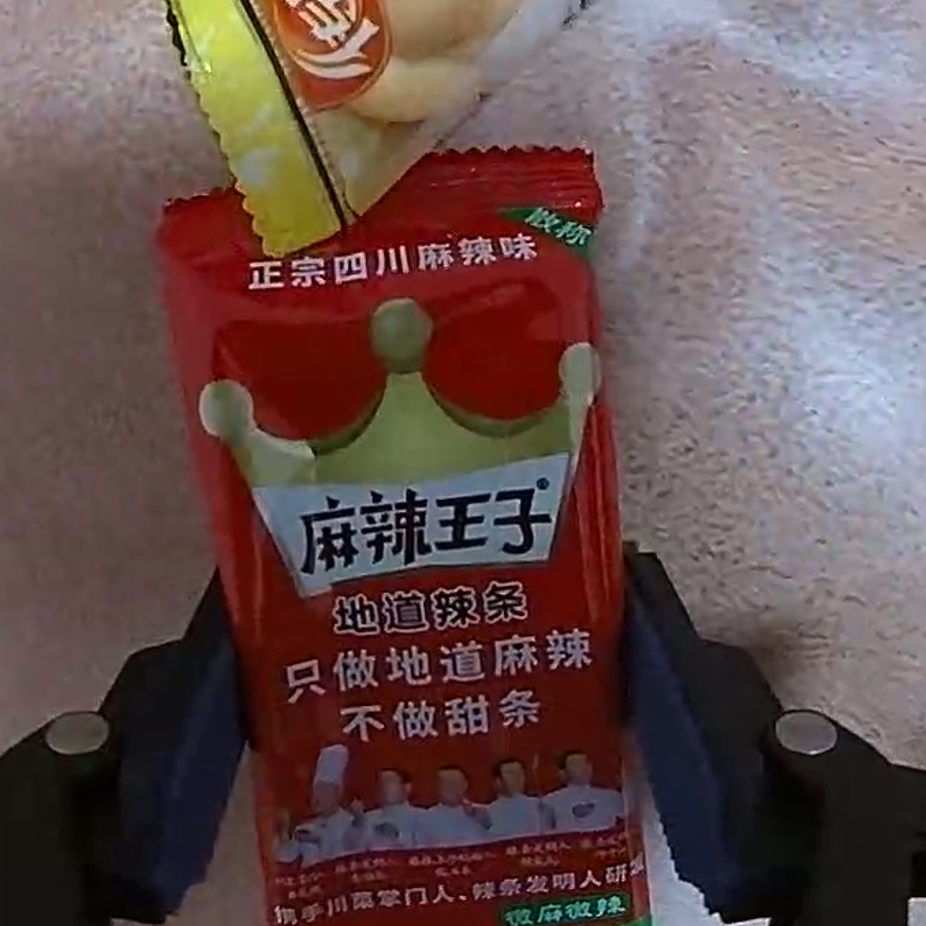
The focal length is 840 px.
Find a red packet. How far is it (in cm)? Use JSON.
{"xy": [454, 566], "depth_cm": 9.3}
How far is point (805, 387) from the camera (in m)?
0.105
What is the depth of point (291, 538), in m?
0.092
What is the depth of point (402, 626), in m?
0.092
